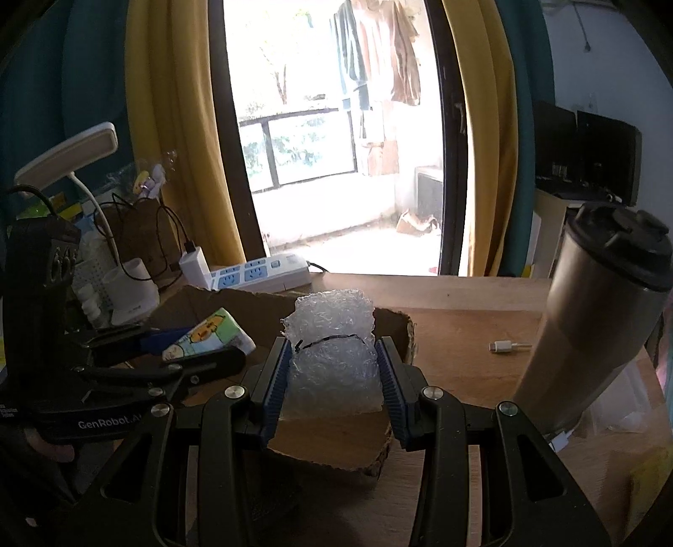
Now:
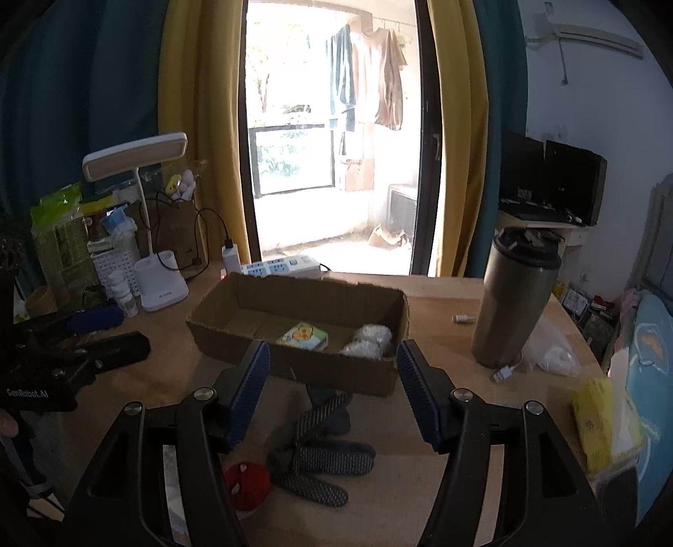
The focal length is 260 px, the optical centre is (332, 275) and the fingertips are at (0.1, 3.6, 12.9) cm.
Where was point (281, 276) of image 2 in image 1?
[236, 290]
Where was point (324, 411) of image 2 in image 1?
[258, 510]
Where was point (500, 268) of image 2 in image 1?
[579, 278]
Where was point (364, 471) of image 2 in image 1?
out of view
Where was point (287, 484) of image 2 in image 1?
out of view
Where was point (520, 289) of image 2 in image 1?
[607, 320]
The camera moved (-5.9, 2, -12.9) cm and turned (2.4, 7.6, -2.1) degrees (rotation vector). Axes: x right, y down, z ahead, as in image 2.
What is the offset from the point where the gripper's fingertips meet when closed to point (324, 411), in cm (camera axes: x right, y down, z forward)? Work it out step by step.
In image 1: (258, 510)
Lens distortion: too large to triangulate
Depth ≈ 22.1 cm
Right of the camera ≈ -0.8 cm
Down from the camera ≈ 12.8 cm
From the fingertips = (right, down, depth) - fingertips = (-0.8, 12.8, 22.1) - (0.1, 3.6, 12.9) = (-0.9, 9.2, 9.2) cm
Between the fingers? no
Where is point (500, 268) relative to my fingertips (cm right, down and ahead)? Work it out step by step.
In image 1: (579, 278)
Lens distortion: too large to triangulate
Depth ≈ 22.8 cm
Right of the camera ≈ 17.4 cm
Down from the camera ≈ -0.7 cm
From the fingertips = (right, down, depth) - fingertips = (17.4, -0.7, 22.8) - (0.1, 3.6, 12.9) = (17.3, -4.3, 9.9) cm
Between the fingers? no
